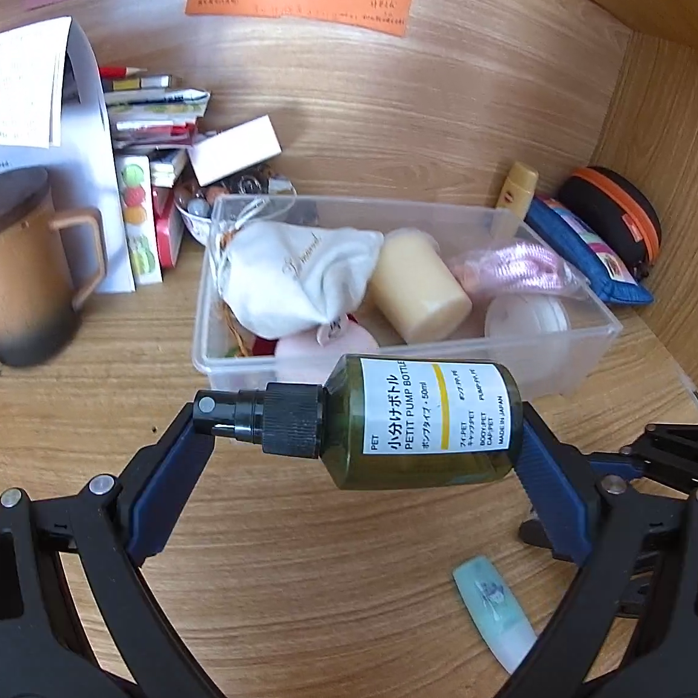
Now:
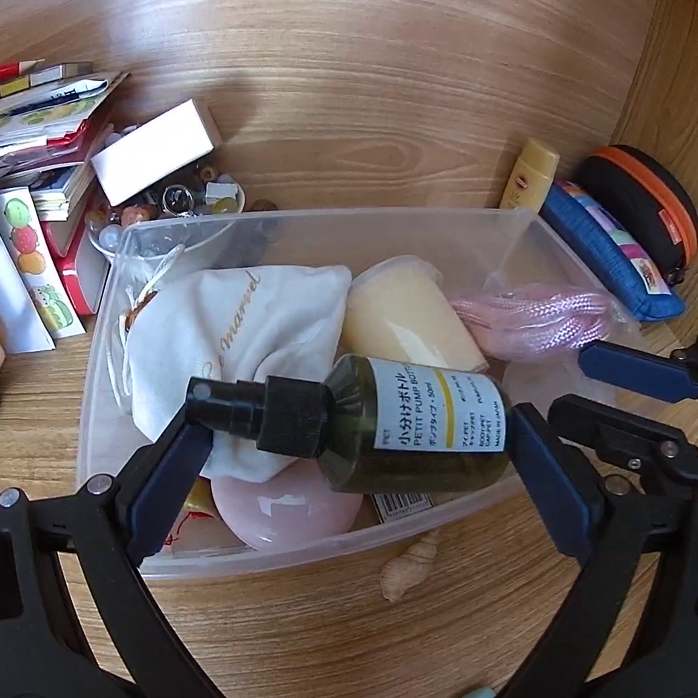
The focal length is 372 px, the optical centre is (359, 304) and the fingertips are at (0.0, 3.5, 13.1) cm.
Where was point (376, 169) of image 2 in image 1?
[394, 183]
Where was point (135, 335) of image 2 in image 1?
[234, 254]
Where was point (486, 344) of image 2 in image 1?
[470, 288]
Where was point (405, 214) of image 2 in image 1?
[415, 206]
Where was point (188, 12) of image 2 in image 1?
[259, 51]
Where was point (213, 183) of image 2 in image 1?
[273, 179]
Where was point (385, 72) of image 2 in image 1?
[402, 108]
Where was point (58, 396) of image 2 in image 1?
[137, 321]
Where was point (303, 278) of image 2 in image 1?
[351, 232]
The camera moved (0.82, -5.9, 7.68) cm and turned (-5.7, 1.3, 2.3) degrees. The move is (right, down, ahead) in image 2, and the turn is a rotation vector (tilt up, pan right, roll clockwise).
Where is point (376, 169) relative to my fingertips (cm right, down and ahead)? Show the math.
Same point in image 1: (394, 183)
Lens distortion: small
Without the rotation = (394, 183) rotated by (5.7, -1.3, -2.3) degrees = (381, 140)
Parallax in y = 140 - 169 = -29 px
Pixels from centre = 140 - 304 = -164 px
Depth = (focal length × move down - pixels from centre × move ahead) / parallax = (372 × (-5.9) - (-164) × 7.68) / (-29) = (-2194.8 - (-1259.52)) / (-29) = -935.28 / (-29) = 32.3 cm
Right of the camera ≈ 1.6 cm
Down from the camera ≈ -12.3 cm
From the fingertips = (right, down, depth) - fingertips = (1.6, -12.3, 32.3) - (0.0, 3.5, 13.1) = (1.6, -15.8, 19.2) cm
Is that point where the fingertips would close? no
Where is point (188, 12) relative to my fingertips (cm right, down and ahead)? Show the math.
Same point in image 1: (259, 51)
Lens distortion: too large to triangulate
Estimated depth ≈ 17.3 cm
Right of the camera ≈ -11.6 cm
Down from the camera ≈ -19.7 cm
From the fingertips = (right, down, depth) - fingertips = (-11.6, -19.7, 17.3) - (0.0, 3.5, 13.1) = (-11.6, -23.2, 4.2) cm
Is that point where the fingertips would close? no
